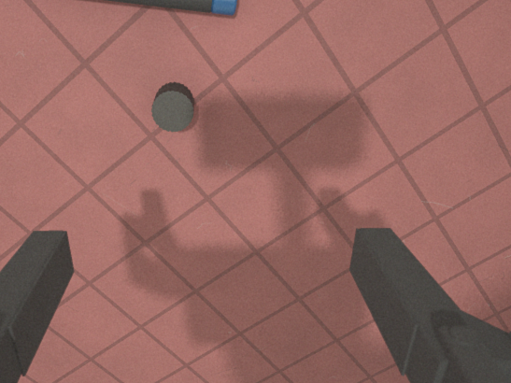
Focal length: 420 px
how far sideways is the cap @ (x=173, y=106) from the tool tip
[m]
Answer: left: 0.019
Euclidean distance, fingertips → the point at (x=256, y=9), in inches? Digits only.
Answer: 5.8
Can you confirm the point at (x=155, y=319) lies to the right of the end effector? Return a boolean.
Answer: False
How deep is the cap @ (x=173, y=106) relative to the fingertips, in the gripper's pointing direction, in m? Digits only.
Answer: 0.111
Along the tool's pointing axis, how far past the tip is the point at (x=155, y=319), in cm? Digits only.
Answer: 13.4
